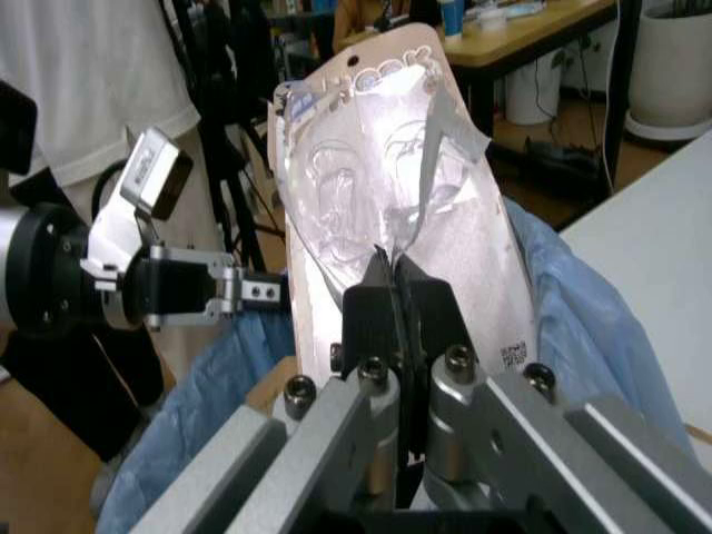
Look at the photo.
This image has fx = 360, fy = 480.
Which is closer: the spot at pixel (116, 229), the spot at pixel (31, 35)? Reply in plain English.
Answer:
Closer: the spot at pixel (116, 229)
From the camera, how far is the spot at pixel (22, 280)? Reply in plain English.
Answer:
It's about 22.0 centimeters away.
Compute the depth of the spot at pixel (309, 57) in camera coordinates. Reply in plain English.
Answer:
Approximately 258.4 centimeters.
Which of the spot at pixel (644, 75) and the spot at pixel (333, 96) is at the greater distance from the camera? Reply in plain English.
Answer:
The spot at pixel (644, 75) is deeper.
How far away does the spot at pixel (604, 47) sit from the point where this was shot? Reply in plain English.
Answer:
Around 220.5 centimeters.
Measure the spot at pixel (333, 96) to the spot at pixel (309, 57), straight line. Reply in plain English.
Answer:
Around 262.1 centimeters, point to point.
